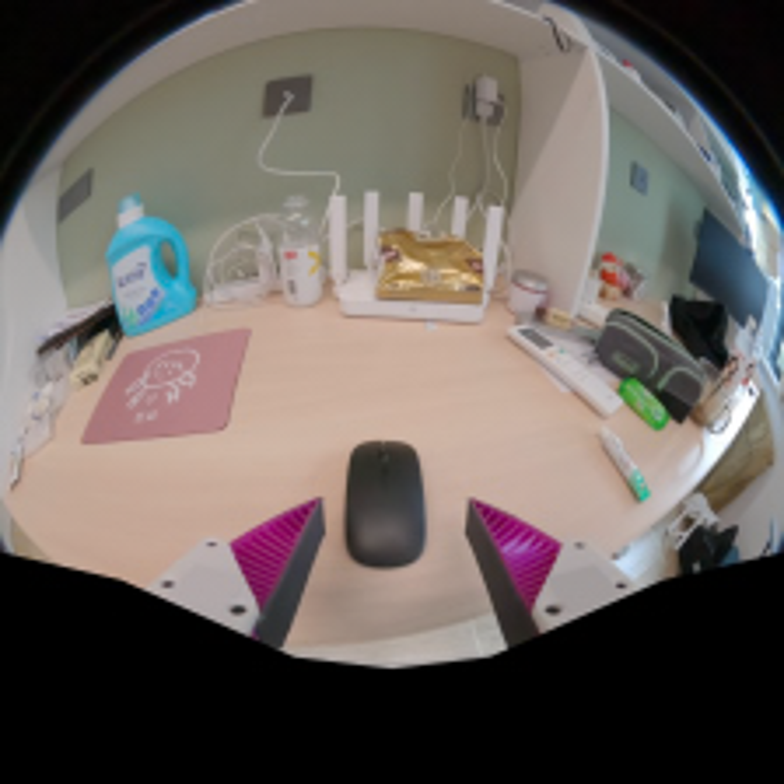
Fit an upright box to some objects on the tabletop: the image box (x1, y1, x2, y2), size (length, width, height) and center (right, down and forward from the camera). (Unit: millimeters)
black computer mouse: [346, 441, 424, 567], [98, 56, 25], [-6, 84, 220] mm

